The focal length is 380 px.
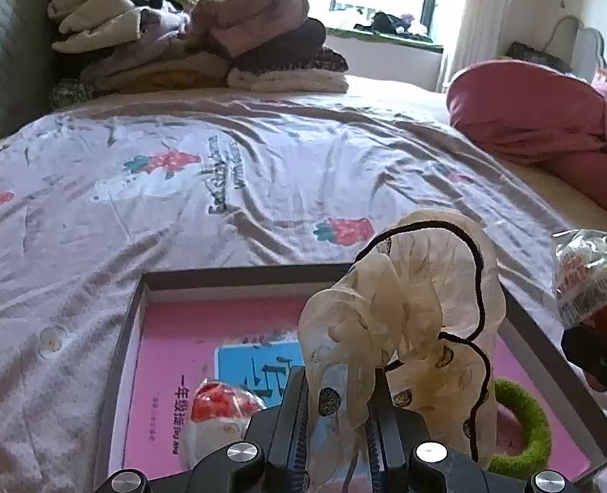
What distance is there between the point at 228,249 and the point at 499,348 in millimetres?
266

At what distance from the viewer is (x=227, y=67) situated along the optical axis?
3.651ft

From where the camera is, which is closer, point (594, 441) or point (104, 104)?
point (594, 441)

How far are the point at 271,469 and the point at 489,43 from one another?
3.235 meters

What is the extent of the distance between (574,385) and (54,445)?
0.354 meters

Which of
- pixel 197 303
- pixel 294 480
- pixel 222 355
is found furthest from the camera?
pixel 197 303

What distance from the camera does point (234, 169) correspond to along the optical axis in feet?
1.732

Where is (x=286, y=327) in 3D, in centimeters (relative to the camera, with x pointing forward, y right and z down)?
(28.9, -1.3, 6.2)

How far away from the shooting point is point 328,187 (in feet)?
1.670

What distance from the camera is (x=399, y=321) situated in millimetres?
107

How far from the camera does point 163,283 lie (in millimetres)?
297

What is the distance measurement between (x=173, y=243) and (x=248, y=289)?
0.112 m

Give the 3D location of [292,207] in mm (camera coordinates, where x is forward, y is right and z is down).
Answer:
(458, -13, -47)

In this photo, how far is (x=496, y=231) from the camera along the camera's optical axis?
0.452 m

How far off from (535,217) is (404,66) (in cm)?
261.4

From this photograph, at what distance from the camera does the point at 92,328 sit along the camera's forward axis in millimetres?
266

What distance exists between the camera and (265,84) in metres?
1.081

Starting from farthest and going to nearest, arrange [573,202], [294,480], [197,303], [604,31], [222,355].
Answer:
1. [604,31]
2. [573,202]
3. [197,303]
4. [222,355]
5. [294,480]

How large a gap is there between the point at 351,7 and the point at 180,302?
11.131 feet

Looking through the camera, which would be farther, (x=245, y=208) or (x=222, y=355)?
(x=245, y=208)

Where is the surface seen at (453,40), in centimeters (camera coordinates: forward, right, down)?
(251.2, 110.8, -163.2)

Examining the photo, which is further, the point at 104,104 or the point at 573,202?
the point at 104,104

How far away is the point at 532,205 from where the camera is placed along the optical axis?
0.511 m
